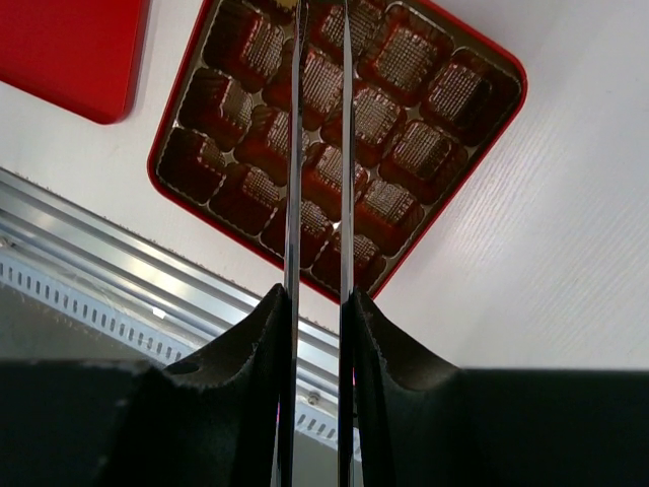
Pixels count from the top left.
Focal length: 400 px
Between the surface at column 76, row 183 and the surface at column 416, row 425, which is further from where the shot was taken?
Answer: surface at column 76, row 183
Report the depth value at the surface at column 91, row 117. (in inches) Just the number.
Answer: 12.6
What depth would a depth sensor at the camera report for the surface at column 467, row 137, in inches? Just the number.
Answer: 9.9
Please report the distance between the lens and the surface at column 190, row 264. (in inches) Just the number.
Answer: 14.3
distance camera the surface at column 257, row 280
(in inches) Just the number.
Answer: 13.9
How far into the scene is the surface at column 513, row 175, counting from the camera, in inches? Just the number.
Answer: 10.8
